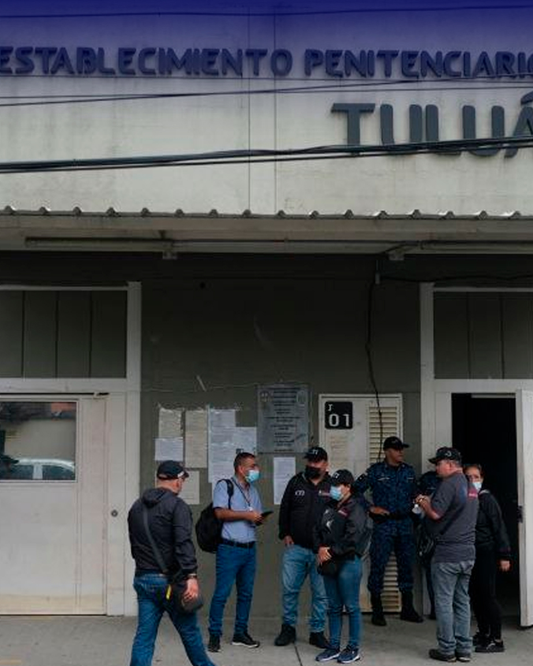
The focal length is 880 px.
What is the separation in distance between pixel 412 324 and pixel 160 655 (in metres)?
4.05

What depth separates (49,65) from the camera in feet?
32.8

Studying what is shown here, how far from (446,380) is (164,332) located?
2.92 metres

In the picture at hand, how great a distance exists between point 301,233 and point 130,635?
3.92 metres

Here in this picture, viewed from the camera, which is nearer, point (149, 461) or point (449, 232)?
point (449, 232)

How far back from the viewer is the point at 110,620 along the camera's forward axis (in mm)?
8515

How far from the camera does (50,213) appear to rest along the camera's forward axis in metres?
6.97

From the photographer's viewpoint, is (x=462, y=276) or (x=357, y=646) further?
(x=462, y=276)

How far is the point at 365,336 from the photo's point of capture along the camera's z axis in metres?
9.03

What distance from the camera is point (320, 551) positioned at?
7.15 meters

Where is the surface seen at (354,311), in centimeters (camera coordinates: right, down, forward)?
(90, -22, 908)

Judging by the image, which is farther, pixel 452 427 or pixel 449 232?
pixel 452 427

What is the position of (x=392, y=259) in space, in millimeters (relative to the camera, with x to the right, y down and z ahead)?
(1249, -727, 8788)

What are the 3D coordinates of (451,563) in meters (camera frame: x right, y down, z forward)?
(1.49, 1.86, 7.12)

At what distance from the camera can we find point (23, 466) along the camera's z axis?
29.1 ft

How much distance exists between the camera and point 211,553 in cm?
814

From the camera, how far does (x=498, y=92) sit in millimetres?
10210

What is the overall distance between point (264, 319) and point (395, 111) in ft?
9.89

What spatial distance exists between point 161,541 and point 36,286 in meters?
3.86

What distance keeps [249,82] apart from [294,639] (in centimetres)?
600

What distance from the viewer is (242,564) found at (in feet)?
24.9
